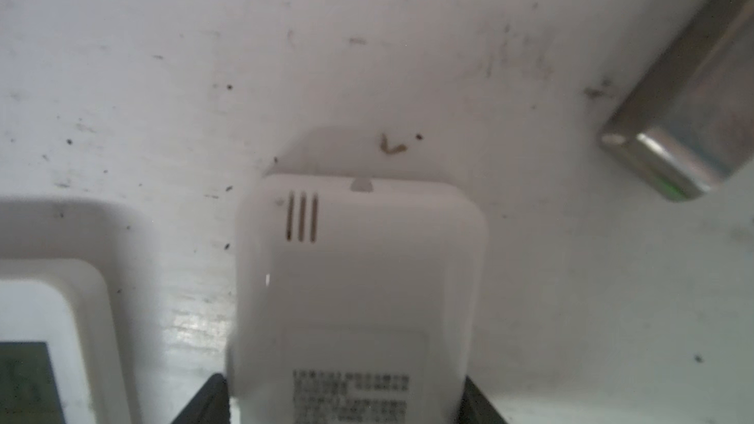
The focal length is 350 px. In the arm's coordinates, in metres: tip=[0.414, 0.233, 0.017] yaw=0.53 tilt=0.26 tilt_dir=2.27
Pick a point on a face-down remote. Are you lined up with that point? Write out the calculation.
Face-down remote: pixel (355, 274)
Going straight down, the gripper lands at: (336, 391)
Gap right in the picture ~ 0.004 m
Gap up in the picture ~ 0.039 m
Picture right, in the arm's axes = (cos(yaw), sin(yaw)) = (cos(0.53), sin(0.53)) = (0.863, 0.506)
Picture up, in the arm's axes = (-sin(yaw), cos(yaw)) = (-0.506, 0.863)
Move = gap right * picture right + gap up * picture up = 0.004 * (0.863, 0.506) + 0.039 * (-0.506, 0.863) = (-0.016, 0.036) m
New position = tip + move = (0.414, 0.233) + (-0.016, 0.036) = (0.398, 0.269) m
Length of the move = sqrt((-0.016)**2 + 0.036**2) = 0.039 m
Lined up (within 0.02 m)? 0.039 >= 0.02, so no
